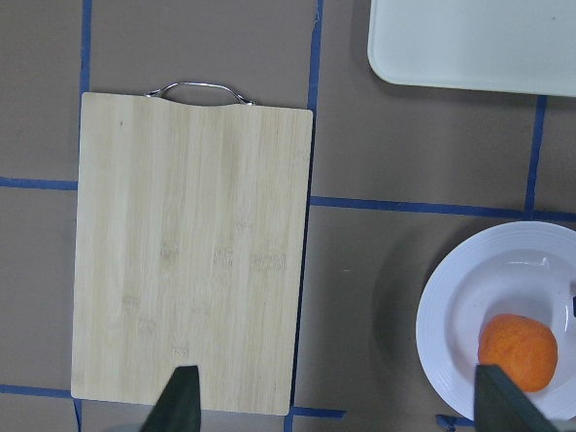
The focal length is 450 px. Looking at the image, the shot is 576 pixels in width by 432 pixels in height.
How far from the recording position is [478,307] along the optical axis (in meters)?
0.486

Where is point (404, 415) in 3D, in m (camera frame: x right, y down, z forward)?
(0.132, 0.226, 0.508)

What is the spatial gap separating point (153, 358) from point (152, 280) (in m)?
0.088

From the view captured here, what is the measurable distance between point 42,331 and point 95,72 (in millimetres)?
293

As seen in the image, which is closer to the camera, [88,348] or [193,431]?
[193,431]

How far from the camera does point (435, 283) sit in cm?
46.0

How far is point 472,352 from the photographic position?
1.598 ft

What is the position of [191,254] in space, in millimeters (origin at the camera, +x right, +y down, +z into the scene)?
(-103, 42, 486)

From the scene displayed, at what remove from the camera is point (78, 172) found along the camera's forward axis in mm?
492

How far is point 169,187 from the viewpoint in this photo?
0.481 metres

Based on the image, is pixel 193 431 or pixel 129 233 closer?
pixel 193 431

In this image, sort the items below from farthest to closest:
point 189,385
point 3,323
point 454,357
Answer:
point 3,323
point 454,357
point 189,385

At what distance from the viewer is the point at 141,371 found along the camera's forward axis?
50.1 centimetres

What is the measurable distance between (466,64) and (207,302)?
0.373 meters

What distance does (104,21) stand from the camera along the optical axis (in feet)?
1.563

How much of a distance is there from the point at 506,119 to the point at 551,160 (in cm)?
6.6

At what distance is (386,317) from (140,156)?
0.319 m

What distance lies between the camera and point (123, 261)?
0.490 metres

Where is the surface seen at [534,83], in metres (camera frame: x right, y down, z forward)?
(0.259, -0.140, 0.463)

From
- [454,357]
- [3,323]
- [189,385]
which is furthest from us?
[3,323]

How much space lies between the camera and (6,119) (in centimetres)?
49.0

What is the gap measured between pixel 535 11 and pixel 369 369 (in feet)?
1.383

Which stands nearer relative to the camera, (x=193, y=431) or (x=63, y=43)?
(x=193, y=431)
